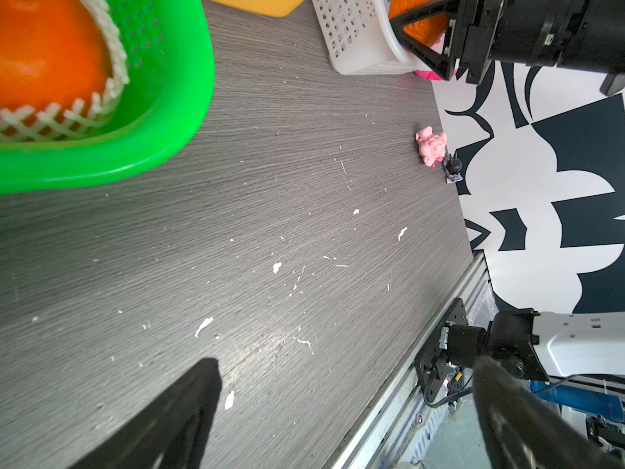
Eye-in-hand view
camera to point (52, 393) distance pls I'd estimate 6.3 in.
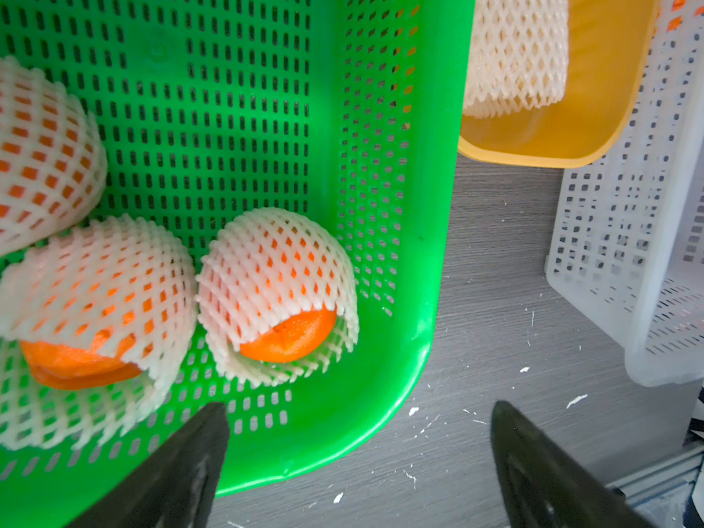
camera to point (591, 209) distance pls I'd estimate 9.3 in.
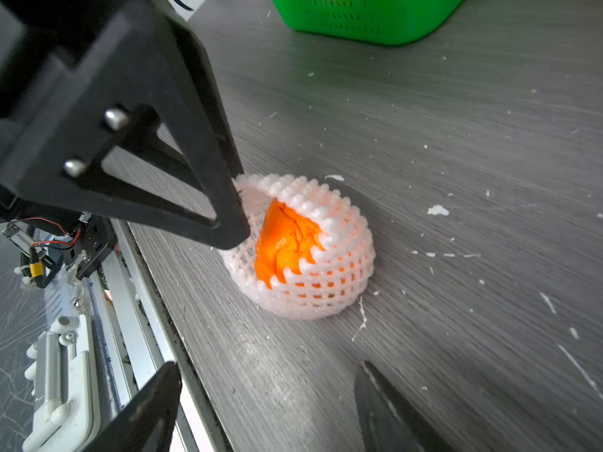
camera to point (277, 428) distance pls I'd estimate 5.9 in.
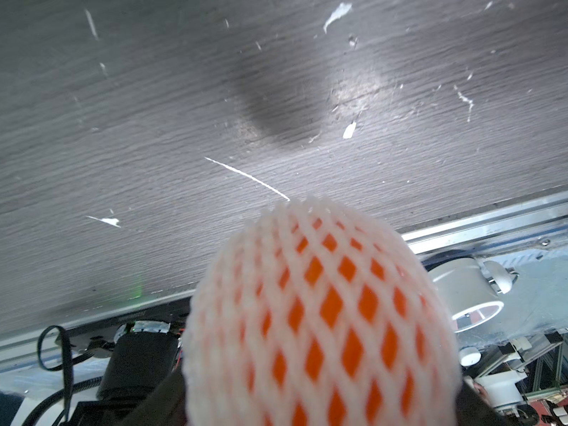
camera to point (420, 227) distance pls I'd estimate 8.9 in.
